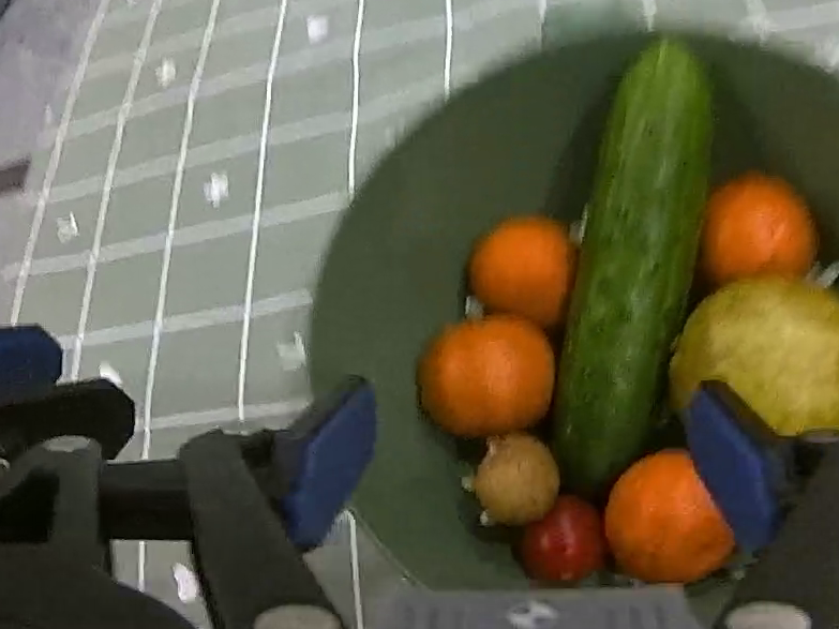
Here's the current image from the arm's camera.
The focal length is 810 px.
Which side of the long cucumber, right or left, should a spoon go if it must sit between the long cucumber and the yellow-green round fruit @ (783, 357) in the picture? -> right
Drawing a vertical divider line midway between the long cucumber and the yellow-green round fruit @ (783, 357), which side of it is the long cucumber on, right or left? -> left
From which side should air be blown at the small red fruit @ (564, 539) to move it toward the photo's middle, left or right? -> right
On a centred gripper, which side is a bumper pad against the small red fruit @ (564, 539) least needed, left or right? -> left
